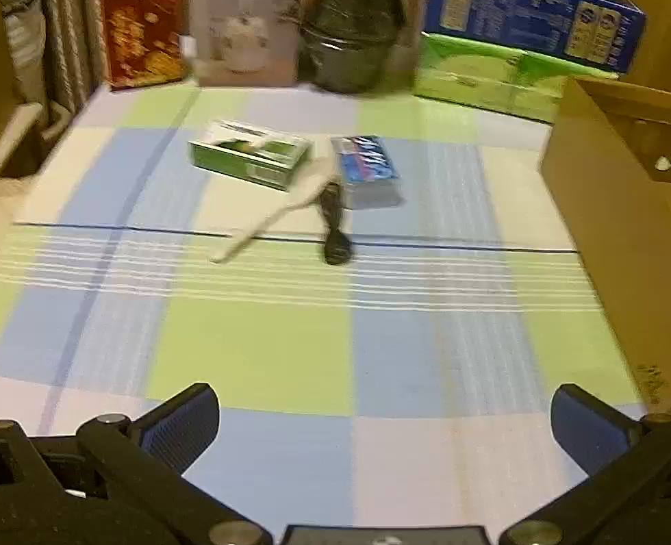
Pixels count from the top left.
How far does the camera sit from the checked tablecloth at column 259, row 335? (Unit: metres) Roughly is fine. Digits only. 0.37
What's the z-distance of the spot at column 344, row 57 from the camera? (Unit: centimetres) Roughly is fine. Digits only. 57
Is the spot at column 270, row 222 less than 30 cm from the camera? No
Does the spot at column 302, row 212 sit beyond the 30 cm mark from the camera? Yes
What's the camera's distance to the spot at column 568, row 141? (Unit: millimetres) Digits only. 453
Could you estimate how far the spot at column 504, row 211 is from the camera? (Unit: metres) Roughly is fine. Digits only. 0.48
